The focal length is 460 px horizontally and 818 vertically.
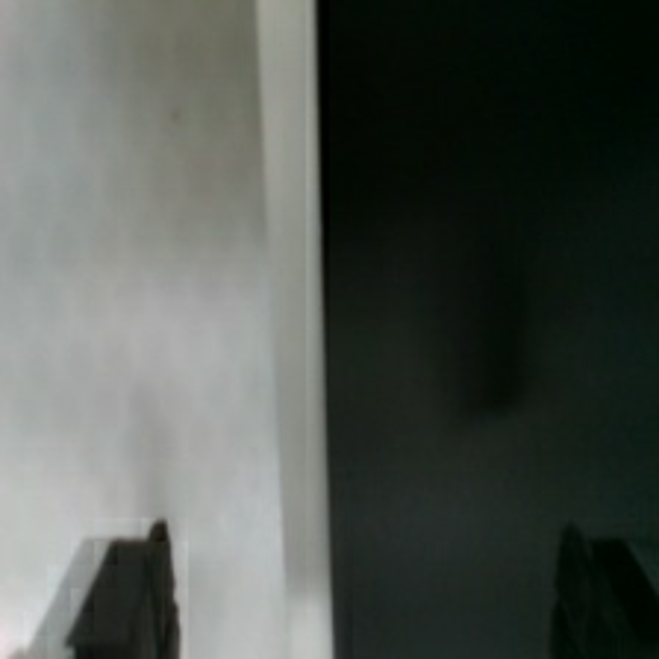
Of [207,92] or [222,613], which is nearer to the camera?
[207,92]

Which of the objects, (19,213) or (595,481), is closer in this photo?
(19,213)

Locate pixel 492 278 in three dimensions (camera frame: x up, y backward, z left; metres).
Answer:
(0.006, -0.099, -0.034)

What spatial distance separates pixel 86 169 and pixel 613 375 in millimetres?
114

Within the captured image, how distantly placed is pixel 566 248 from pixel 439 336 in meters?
0.03

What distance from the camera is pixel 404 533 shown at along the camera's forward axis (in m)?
0.11

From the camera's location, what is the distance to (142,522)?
0.10 meters

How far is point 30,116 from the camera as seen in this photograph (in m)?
0.08

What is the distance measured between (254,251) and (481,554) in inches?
2.68

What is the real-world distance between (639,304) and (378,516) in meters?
0.06

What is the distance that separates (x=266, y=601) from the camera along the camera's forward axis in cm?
10.7

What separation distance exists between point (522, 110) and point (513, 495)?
5.0 cm

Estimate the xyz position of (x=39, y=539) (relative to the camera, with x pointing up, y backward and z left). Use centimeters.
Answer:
(-2.5, -9.7, 6.1)

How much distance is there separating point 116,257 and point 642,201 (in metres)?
0.11

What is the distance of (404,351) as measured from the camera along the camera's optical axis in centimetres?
10.0

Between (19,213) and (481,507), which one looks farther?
(481,507)

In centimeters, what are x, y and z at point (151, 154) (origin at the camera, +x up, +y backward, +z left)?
(1.8, -8.6, 3.4)

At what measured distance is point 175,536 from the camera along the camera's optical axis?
10.1cm

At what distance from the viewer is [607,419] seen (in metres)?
0.11

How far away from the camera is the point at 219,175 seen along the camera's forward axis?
0.09m

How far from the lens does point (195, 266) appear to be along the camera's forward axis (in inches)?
3.57
